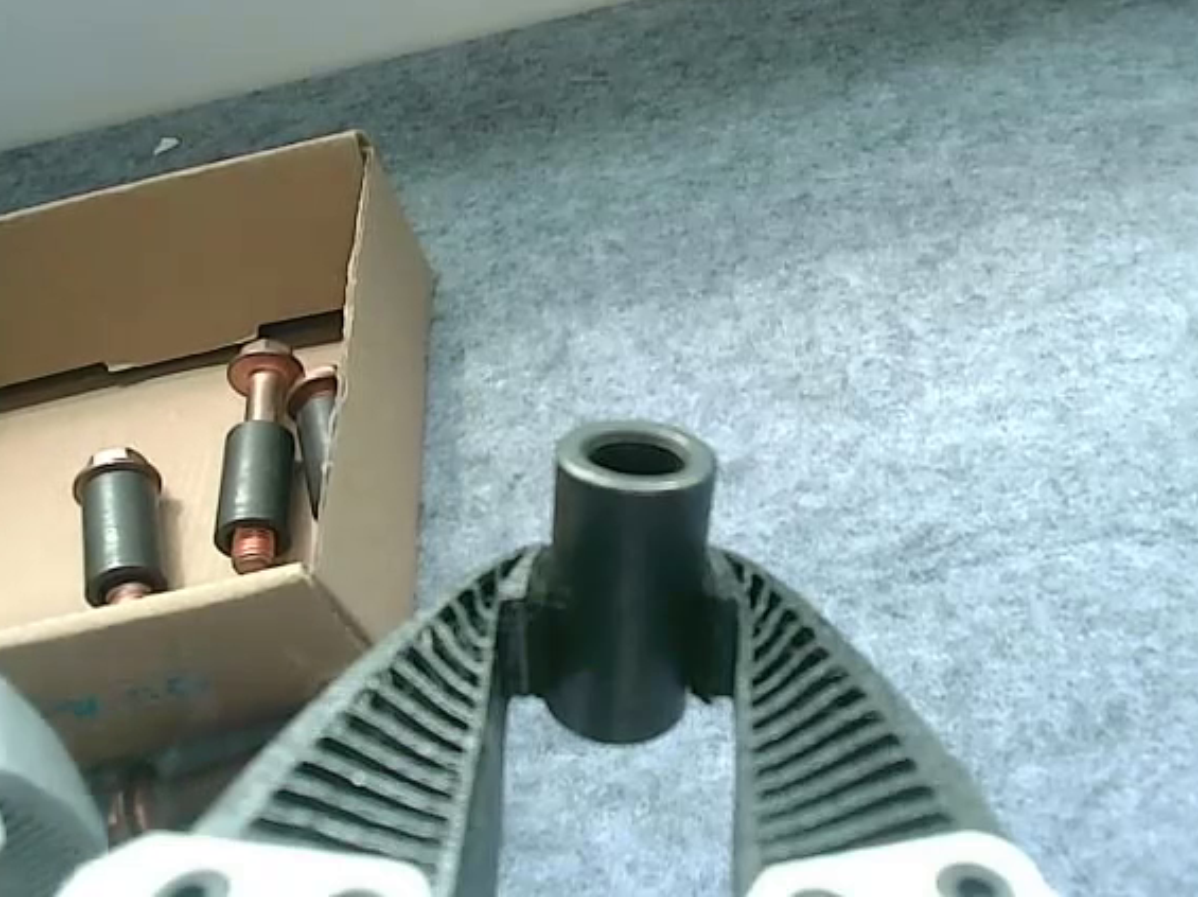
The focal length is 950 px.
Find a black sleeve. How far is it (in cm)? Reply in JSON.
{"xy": [637, 516], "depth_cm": 10.3}
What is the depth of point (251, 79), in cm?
42.2
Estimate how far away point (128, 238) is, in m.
0.28
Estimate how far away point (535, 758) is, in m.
0.20
